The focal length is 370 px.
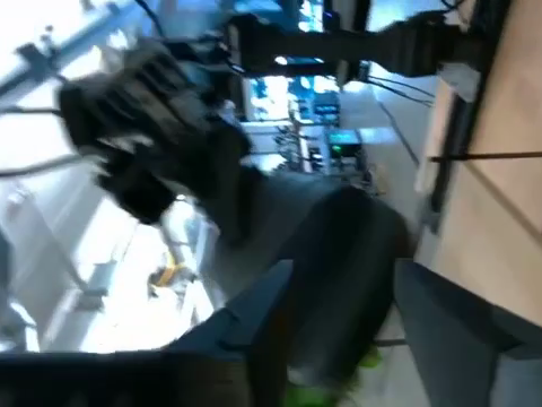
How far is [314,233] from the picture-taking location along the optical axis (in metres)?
0.203

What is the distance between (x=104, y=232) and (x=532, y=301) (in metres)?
4.145

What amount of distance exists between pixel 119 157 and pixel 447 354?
26.8 cm

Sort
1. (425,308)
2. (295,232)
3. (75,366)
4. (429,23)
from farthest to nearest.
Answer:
(429,23)
(295,232)
(425,308)
(75,366)

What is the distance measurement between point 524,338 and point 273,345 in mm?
48

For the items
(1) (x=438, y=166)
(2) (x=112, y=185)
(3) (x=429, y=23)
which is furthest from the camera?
(1) (x=438, y=166)

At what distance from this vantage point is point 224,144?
0.856 feet

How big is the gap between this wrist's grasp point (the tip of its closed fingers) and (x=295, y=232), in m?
0.102

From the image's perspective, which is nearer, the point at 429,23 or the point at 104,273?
the point at 429,23

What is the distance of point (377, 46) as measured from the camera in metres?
0.566

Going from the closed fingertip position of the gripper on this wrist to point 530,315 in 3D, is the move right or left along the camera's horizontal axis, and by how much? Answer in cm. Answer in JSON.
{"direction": "right", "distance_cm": 34.4}

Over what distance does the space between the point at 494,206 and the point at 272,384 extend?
1.962 feet

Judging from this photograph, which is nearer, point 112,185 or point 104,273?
point 112,185

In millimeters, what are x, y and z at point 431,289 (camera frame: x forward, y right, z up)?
(79, 36, -20)

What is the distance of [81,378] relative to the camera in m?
0.037

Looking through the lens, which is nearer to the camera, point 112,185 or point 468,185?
point 112,185

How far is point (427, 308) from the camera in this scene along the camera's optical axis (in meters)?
0.078

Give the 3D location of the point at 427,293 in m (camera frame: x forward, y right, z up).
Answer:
(0.078, 0.035, -0.020)

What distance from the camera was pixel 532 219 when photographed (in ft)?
1.517

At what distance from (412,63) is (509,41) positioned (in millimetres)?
138

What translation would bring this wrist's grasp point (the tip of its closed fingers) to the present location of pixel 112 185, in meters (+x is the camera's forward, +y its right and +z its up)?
(0.181, -0.140, 0.033)

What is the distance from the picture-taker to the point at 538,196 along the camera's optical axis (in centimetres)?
45.0

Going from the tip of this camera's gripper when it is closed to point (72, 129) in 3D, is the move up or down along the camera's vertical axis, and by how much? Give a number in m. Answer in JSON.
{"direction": "up", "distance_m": 0.074}

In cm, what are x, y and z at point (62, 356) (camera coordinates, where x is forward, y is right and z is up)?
(3.6, -2.0, -1.5)

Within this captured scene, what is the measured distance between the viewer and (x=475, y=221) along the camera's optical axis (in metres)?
0.616

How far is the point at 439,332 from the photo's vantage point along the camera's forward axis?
0.073 meters

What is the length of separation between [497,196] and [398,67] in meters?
0.258
